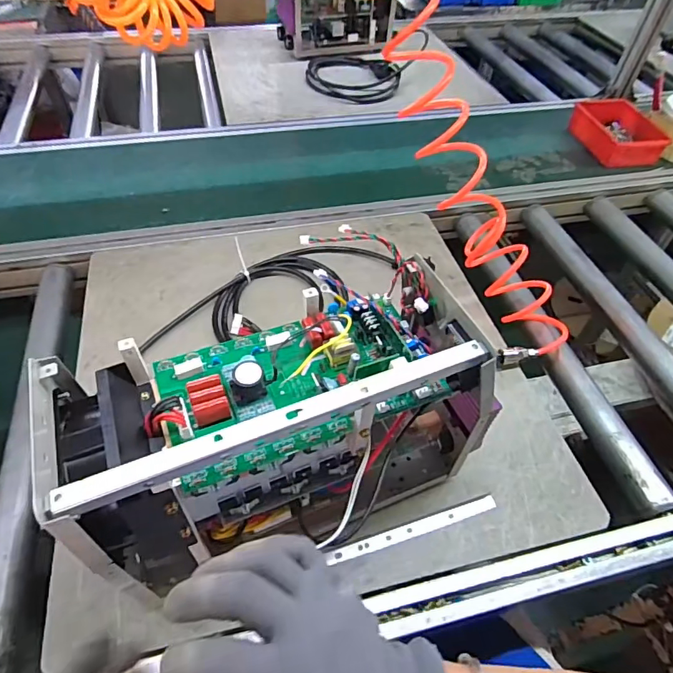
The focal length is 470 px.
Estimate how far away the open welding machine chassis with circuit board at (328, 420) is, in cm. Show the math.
Endpoints: (30, 445), (490, 422)
Actual span ~ 43.9 cm
Span in pixels = sqrt((490 - 30)**2 + (445 - 422)**2) = 461 px
Distance from the camera = focal length * actual span / span in pixels = 470 * 43.9 / 461 = 44.8 cm
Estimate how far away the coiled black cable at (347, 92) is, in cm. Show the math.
Endpoints: (305, 74), (399, 84)
Actual span ~ 25.0 cm
Span in pixels = sqrt((399 - 305)**2 + (84 - 74)**2) = 95 px
Distance from the camera = focal length * actual span / span in pixels = 470 * 25.0 / 95 = 123.7 cm
